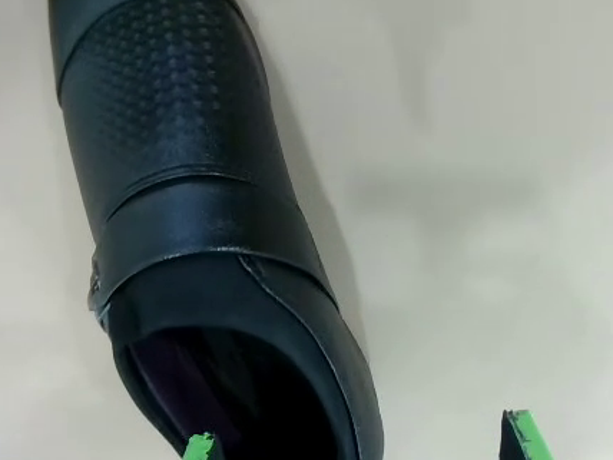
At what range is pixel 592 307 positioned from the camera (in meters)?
0.230

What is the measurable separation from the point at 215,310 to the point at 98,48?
0.348ft

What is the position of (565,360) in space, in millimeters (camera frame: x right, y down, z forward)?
(132, 66, 239)

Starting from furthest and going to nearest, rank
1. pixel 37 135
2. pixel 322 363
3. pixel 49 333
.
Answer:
pixel 49 333 → pixel 37 135 → pixel 322 363

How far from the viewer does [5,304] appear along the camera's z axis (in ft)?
0.848

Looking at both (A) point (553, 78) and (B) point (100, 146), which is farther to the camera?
(A) point (553, 78)

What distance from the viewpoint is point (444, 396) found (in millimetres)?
249

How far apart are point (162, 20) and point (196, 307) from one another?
0.320 feet

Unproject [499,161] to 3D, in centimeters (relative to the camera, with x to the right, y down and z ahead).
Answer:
(8.3, -3.1, 21.6)

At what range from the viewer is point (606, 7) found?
0.627ft

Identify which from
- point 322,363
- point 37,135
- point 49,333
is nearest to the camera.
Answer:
point 322,363

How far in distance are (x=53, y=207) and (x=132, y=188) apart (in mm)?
115

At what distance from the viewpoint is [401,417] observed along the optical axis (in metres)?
0.255

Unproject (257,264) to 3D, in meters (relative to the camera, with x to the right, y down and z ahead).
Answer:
(-0.014, 0.009, 0.142)

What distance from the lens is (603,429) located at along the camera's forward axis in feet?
0.820

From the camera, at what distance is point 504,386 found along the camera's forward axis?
24.5cm

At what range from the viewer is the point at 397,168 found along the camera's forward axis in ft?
0.723

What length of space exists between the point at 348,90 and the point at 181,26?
79 millimetres

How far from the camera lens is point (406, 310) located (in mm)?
238

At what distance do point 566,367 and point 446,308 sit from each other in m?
0.077

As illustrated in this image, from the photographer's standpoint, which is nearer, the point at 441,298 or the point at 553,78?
the point at 553,78

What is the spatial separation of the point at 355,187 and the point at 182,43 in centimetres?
9.9

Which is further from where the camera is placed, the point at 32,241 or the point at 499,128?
the point at 32,241
